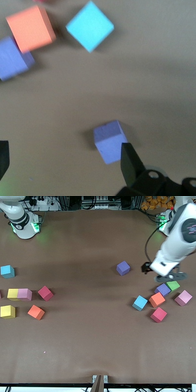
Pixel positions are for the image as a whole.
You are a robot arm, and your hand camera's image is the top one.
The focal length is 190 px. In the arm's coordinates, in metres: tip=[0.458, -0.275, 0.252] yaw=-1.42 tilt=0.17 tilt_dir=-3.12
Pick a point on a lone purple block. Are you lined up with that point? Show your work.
Lone purple block: pixel (111, 141)
Where the gripper would land: (74, 78)
Error right in the image ≈ 0.074 m
Error up in the image ≈ -0.121 m
Image right, in the arm's axes = (cos(yaw), sin(yaw)) = (cos(-1.42), sin(-1.42)) = (0.150, -0.989)
Image up, in the arm's axes = (-sin(yaw), cos(yaw)) = (0.989, 0.150)
Move = error right × image right + error up × image up = 0.074 × (0.150, -0.989) + (-0.121) × (0.989, 0.150) = (-0.109, -0.091) m
Goal = tip + move = (0.458, -0.275) + (-0.109, -0.091) = (0.349, -0.366) m
Length of the move = √((-0.109)² + (-0.091)²) = 0.142 m
Lined up (within 0.02 m)? 0.142 ≥ 0.02, so no
